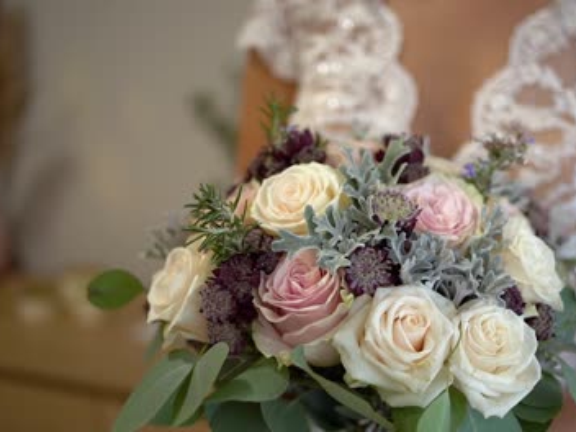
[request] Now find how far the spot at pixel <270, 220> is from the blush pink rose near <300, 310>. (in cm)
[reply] approx. 5.7 cm
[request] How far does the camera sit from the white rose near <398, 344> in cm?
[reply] approx. 62.7 cm
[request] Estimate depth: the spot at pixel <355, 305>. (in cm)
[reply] approx. 64.6 cm
